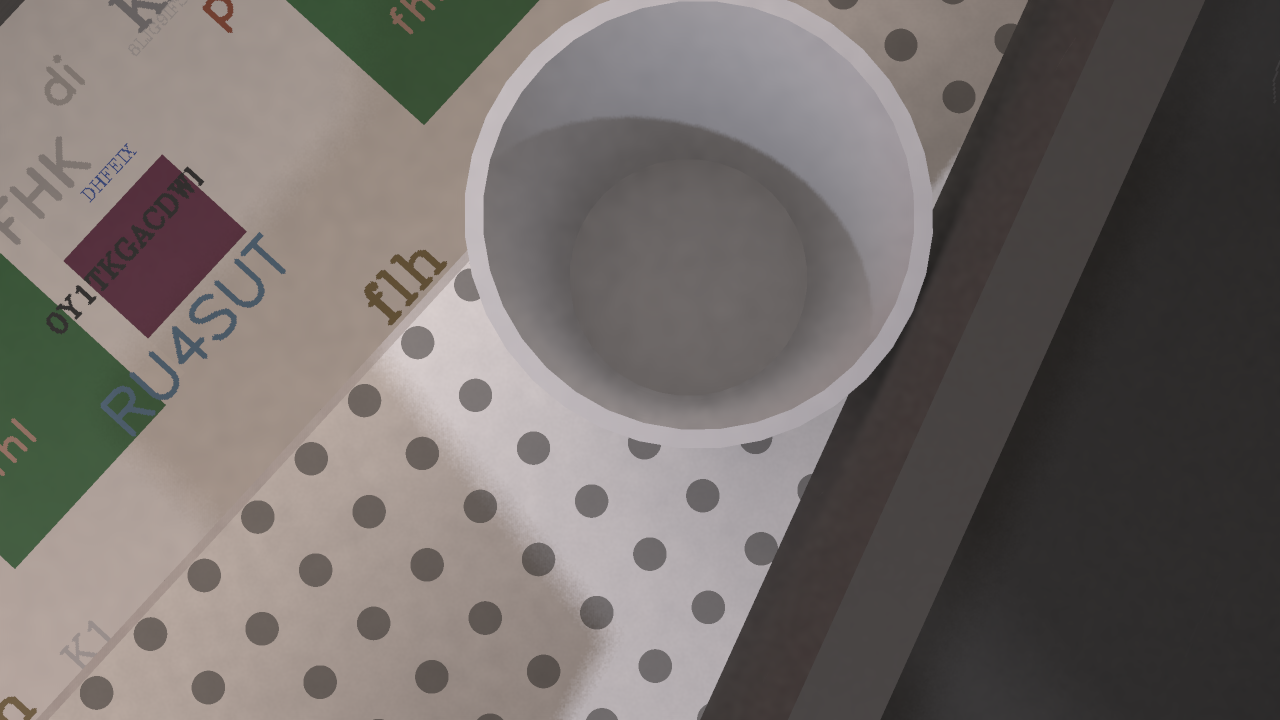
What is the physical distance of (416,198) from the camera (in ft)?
3.914

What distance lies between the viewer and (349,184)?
1.193m

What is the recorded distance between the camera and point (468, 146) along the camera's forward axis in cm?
119.4

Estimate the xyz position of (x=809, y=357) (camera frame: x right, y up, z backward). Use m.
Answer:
(0.030, 0.000, -0.502)

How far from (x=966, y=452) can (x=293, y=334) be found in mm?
879

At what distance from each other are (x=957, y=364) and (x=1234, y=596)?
9.16 inches

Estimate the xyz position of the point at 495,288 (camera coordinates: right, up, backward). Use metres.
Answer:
(-0.023, 0.011, -0.447)

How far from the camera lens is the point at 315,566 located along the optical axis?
1.799ft

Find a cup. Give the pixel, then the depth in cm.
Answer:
(698, 218), 54.9 cm

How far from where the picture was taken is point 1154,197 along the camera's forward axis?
55.0 cm

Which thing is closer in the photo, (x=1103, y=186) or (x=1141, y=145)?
(x=1103, y=186)

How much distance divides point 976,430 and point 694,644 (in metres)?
0.224

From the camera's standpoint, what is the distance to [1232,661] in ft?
1.785

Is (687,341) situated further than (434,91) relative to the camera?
No

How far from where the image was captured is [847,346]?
1.538ft

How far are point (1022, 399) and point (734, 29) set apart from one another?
0.489 ft

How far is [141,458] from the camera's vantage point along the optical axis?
3.888ft

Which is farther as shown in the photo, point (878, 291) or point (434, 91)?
point (434, 91)
